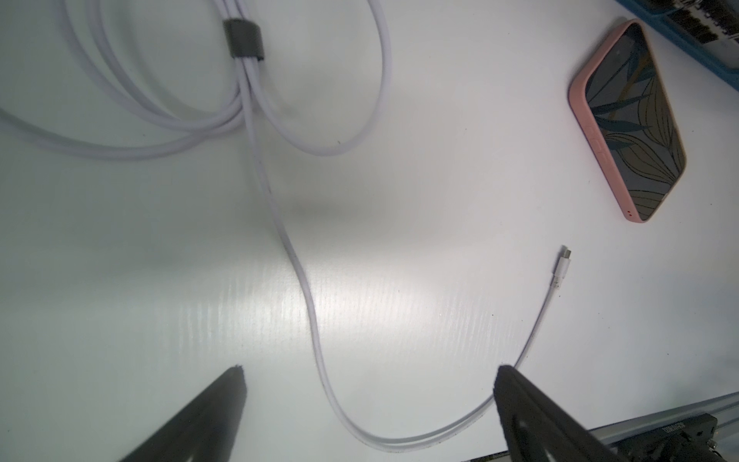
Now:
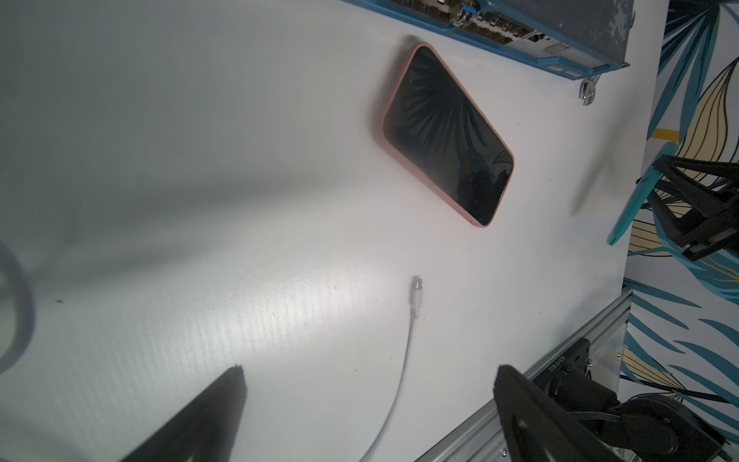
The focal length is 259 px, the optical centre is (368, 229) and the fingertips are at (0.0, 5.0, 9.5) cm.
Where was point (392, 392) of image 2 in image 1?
[514, 356]
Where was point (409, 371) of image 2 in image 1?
[534, 343]
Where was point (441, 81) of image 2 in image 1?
[640, 61]
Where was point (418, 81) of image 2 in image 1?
[622, 55]
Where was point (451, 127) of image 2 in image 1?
[636, 110]
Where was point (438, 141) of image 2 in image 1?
[621, 121]
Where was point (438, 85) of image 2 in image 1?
[637, 65]
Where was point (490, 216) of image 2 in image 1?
[650, 212]
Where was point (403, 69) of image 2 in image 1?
[612, 41]
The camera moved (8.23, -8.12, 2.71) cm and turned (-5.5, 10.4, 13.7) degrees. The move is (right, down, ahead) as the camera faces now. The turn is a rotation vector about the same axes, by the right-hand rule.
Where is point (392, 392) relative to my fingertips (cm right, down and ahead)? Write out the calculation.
Match in image 1: (514, 356)
Lens distortion: small
Without the rotation = (514, 356) rotated by (5.5, -10.4, -13.7) degrees = (473, 289)
Shift in y = 289 − 392 = -103 px
Pixels from centre = 289 − 229 = 60 px
Depth = (focal length × move down − pixels from centre × move ahead) / shift = (259 × (-8.12) − 60 × 2.71) / (-103) = (-2103.08 − 162.6) / (-103) = -2265.68 / (-103) = 22.0 cm
Right of the camera ≈ 2.0 cm
Down from the camera ≈ 13.0 cm
From the fingertips = (right, down, depth) − fingertips = (2.0, 13.0, 22.0) − (0.0, 5.0, 9.5) = (2.0, 8.0, 12.5) cm
Between the fingers? no
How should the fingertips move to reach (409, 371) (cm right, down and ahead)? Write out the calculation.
Match in image 1: (534, 343)
Lens distortion: small
Without the rotation = (534, 343) rotated by (5.5, -10.4, -13.7) degrees = (487, 274)
Shift in y = 274 − 371 = -97 px
Pixels from centre = 274 − 229 = 45 px
Depth = (focal length × move down − pixels from centre × move ahead) / shift = (259 × (-8.12) − 45 × 2.71) / (-97) = (-2103.08 − 121.95) / (-97) = -2225.03 / (-97) = 22.9 cm
Right of the camera ≈ 3.6 cm
Down from the camera ≈ 11.8 cm
From the fingertips = (right, down, depth) − fingertips = (3.6, 11.8, 22.9) − (0.0, 5.0, 9.5) = (3.6, 6.8, 13.4) cm
Between the fingers? no
